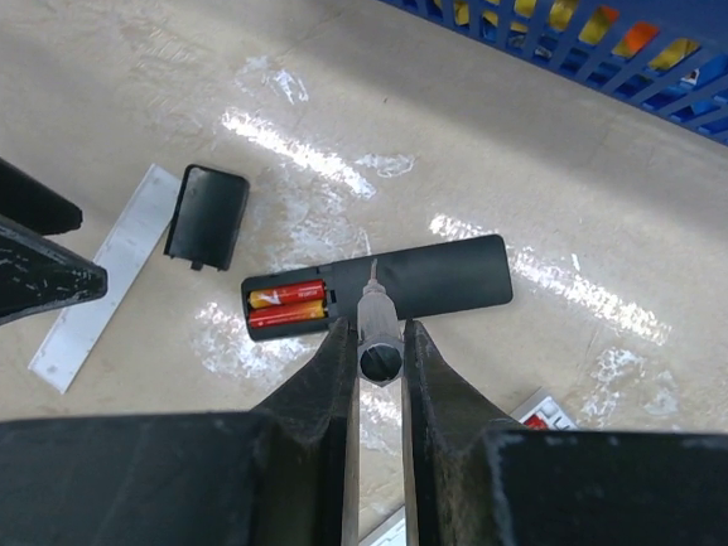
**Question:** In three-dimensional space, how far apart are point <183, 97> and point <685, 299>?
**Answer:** ~30.9 cm

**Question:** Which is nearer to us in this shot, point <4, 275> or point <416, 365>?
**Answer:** Point <416, 365>

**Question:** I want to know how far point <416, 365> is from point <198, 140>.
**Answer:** ~24.6 cm

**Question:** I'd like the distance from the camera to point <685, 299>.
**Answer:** ~25.5 cm

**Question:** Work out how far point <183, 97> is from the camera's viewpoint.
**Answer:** ~30.3 cm

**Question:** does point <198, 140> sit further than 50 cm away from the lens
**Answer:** No

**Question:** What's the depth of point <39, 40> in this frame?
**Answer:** ~31.9 cm

